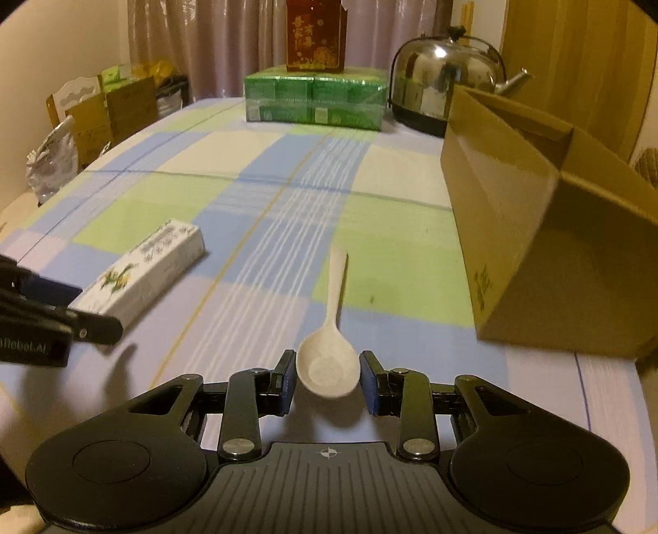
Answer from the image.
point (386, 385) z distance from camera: 3.9 inches
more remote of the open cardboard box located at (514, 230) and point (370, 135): Point (370, 135)
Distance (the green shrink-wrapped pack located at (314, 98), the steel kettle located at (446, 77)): 10.2 inches
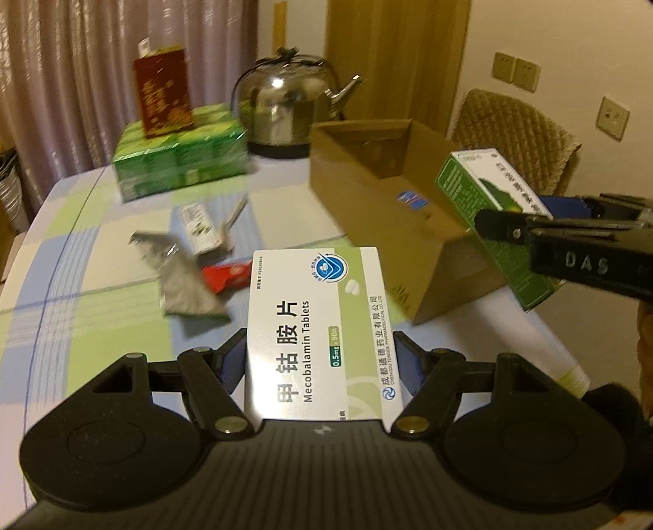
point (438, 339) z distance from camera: 13.5 inches
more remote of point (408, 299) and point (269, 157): Point (269, 157)
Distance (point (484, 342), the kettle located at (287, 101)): 23.0 inches
